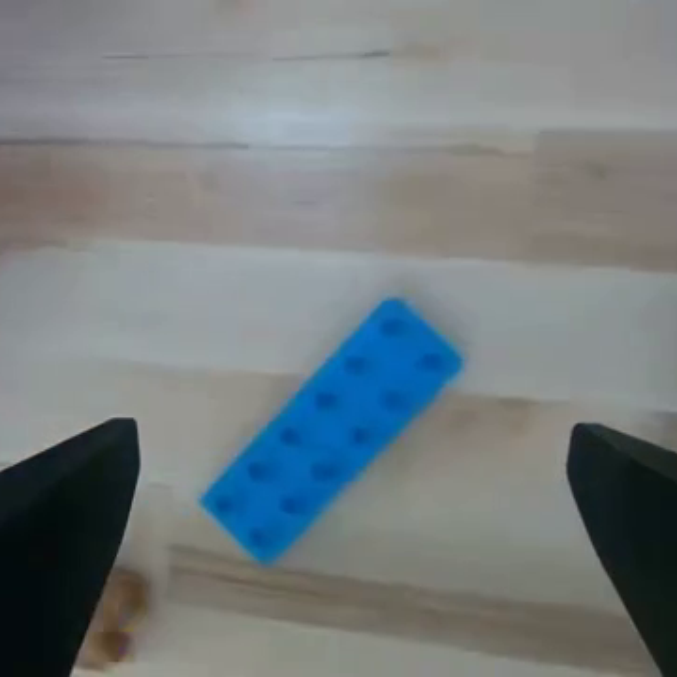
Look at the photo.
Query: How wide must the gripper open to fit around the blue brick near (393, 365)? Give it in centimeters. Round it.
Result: 3 centimeters
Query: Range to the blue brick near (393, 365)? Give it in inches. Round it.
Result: 8 inches
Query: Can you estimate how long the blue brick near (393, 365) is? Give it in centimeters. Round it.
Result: 10 centimeters
